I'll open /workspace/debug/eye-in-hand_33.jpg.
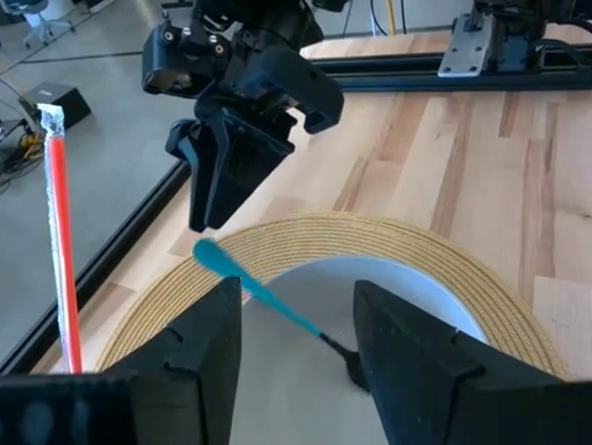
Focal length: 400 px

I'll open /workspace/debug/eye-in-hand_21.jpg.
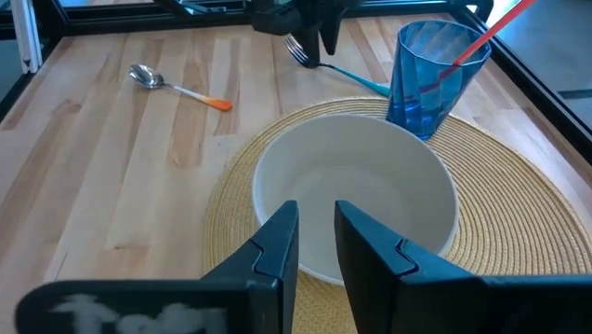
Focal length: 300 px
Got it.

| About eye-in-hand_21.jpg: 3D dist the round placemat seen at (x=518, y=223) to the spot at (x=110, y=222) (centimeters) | 41.0 |
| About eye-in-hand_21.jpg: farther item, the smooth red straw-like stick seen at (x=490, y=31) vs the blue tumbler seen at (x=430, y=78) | blue tumbler |
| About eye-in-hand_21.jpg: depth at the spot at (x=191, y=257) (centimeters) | 28.2 |
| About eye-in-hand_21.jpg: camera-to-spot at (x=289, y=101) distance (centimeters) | 42.1 |
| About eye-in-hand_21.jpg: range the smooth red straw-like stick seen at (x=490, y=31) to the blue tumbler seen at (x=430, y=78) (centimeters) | 7.5 |
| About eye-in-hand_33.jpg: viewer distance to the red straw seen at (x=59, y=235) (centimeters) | 17.4 |
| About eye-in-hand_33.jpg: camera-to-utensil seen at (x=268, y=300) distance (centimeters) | 29.3 |
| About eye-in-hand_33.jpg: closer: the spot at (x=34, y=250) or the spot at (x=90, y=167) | spot at (x=34, y=250) |
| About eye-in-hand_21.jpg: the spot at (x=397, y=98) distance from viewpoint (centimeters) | 34.4 |
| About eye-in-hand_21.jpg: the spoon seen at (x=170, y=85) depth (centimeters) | 44.0 |
